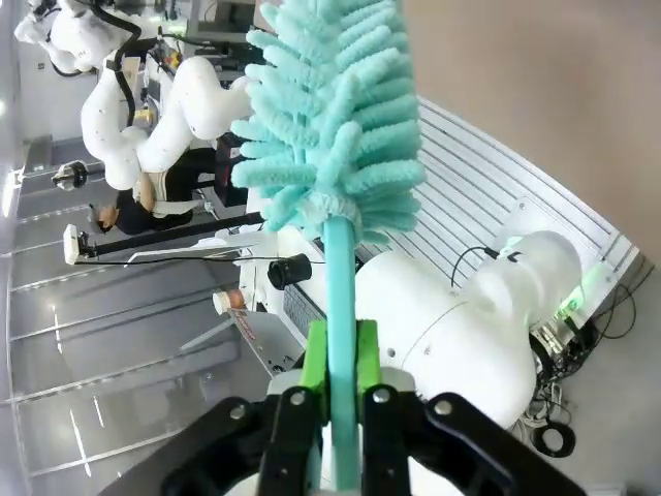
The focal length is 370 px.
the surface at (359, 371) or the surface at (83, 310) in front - The surface at (359, 371)
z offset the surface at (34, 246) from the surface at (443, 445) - 2.9 meters
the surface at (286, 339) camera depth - 1.2 meters
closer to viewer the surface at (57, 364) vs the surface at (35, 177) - The surface at (57, 364)
